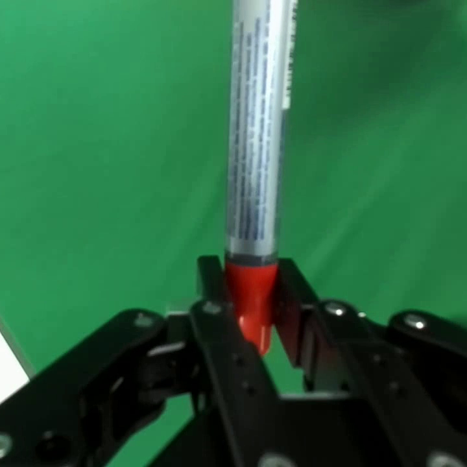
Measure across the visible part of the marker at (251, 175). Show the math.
Physical size: about 1.5 cm
Edges: (228, 175), (279, 177)
Size in pixels = sqrt((279 - 228)^2 + (177 - 175)^2) = 51 px
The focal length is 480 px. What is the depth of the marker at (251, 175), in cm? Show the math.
Depth = focal length * physical size / size in pixels = 480 * 1.5 / 51 = 14.1 cm
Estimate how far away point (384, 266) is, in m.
0.339
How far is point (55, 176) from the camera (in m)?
0.344
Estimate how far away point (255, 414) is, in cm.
8.1
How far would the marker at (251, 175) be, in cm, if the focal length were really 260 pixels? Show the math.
Depth = focal length * physical size / size in pixels = 260 * 1.5 / 51 = 7.6 cm
